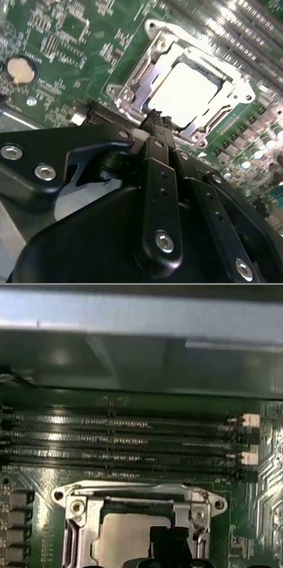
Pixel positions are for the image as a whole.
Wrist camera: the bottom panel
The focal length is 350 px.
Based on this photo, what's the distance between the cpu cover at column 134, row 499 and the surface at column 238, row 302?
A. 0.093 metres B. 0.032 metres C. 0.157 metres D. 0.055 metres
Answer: C. 0.157 metres
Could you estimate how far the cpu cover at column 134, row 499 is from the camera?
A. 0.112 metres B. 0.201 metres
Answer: B. 0.201 metres
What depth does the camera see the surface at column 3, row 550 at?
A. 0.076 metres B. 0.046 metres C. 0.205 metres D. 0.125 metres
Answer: C. 0.205 metres
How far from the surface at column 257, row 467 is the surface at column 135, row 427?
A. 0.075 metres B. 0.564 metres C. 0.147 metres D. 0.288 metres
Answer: A. 0.075 metres
